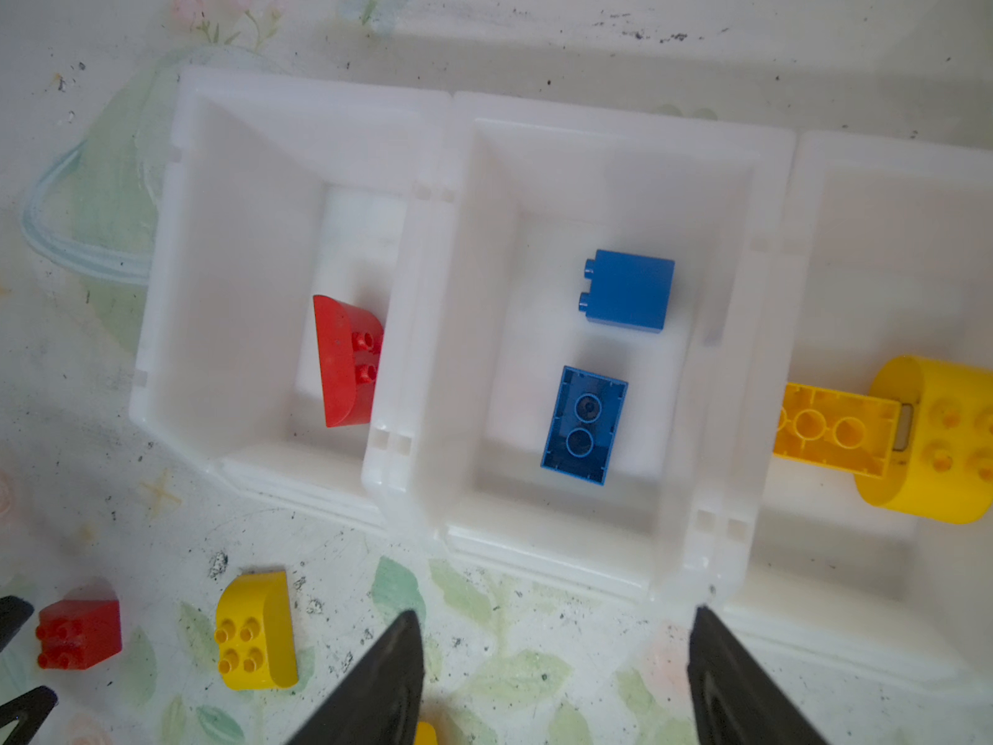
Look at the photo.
1. If the photo were flipped upside down, which of the square blue brick at (629, 290) or the flat yellow brick at (828, 429) would end up nearer the top edge?
the flat yellow brick
2. Which side of the oblong blue brick at (584, 426), left or right in the image, would need padding to protect it from a sideways knock against the rounded yellow brick at (938, 438)?
right
3. If this photo were rotated a quarter turn anticlockwise, which part would the rounded yellow brick at (938, 438) end up in, bottom or top?
top
4. To tow the flat yellow brick at (828, 429) further from the centre of the photo, which side of it should the rope be tied to, right or left?
right
